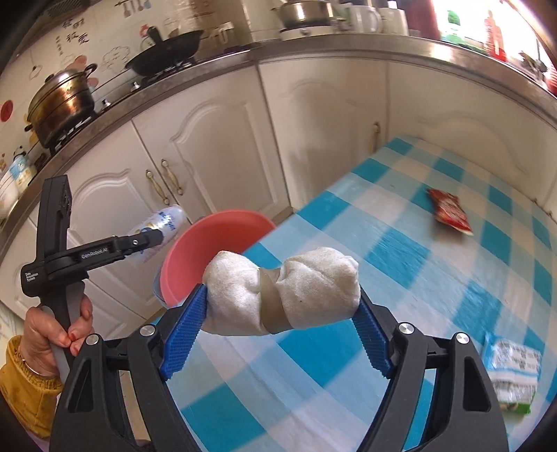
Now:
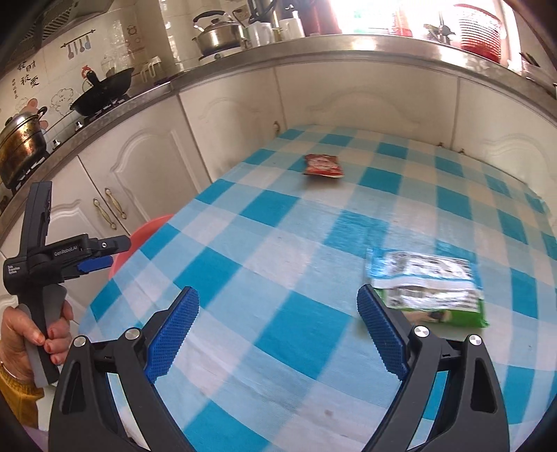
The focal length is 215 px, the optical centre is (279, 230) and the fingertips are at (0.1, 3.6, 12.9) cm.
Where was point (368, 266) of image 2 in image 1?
[483, 354]
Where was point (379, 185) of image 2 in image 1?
[495, 248]
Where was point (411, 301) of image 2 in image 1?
[501, 394]
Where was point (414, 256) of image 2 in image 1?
[513, 347]
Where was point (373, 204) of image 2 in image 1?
[491, 276]
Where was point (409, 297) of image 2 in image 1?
[501, 390]
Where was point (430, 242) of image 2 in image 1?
[525, 332]
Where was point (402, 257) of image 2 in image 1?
[505, 347]
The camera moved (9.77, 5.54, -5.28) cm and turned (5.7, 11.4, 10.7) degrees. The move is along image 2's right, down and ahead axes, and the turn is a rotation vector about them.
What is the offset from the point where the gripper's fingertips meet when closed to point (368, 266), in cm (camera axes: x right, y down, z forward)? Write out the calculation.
Match in image 1: (483, 354)
Lens distortion: too large to triangulate
Estimated depth: about 17.9 cm
Right of the camera: about 7.9 cm
Down from the camera: about 3.2 cm
From the fingertips = (right, down, depth) - fingertips = (7.9, 3.2, 17.9) - (0.1, 3.6, 12.9) = (7.8, -0.4, 5.0) cm
Would the fingertips close on that exact spot? no
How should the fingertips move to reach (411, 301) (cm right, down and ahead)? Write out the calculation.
Match in image 1: (501, 394)
Lens distortion: too large to triangulate
Estimated depth: about 13.3 cm
Right of the camera: about 9.9 cm
Down from the camera: about 5.4 cm
From the fingertips = (right, down, depth) - fingertips = (9.9, 5.4, 13.3) - (0.1, 3.6, 12.9) = (9.8, 1.8, 0.4) cm
Would the fingertips close on that exact spot? no
